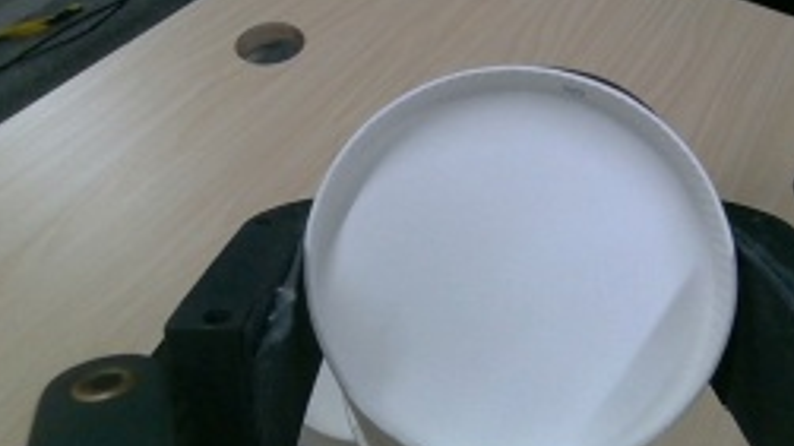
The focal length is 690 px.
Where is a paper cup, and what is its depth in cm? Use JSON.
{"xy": [520, 270], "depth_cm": 8.7}
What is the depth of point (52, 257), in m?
0.37
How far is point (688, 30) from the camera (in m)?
0.51
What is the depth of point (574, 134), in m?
0.09
